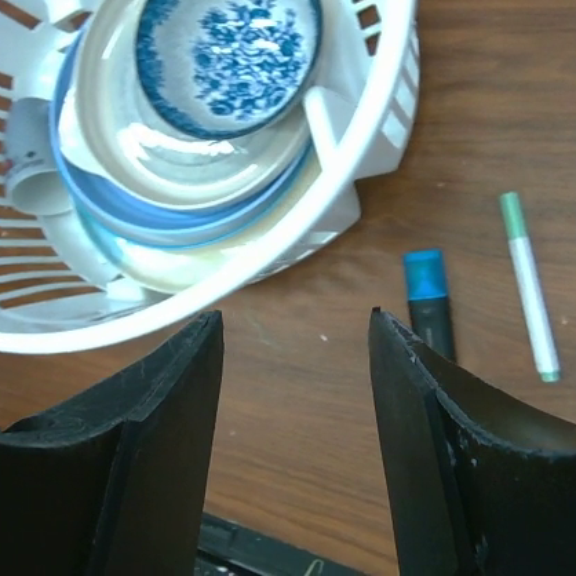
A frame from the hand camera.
<question>Does the gripper lie to the left of the green cap near [513, 214]?</question>
<answer>yes</answer>
<question>Identify the direction, left or right, in which the cup must move to be horizontally centred in the picture.</question>
<answer>right</answer>
<question>Hey, how would you shift the blue patterned bowl near [228, 44] so it ends up where the green cap near [513, 214] is? Use the camera's left/right, up/down and forward/back.</question>
<answer>0.186 meters to the right, 0.113 meters down and 0.007 meters back</answer>
<question>With respect to the image's vertical axis, is the cup displaced down or up from the blue patterned bowl near [228, 44]?</question>
<answer>down</answer>
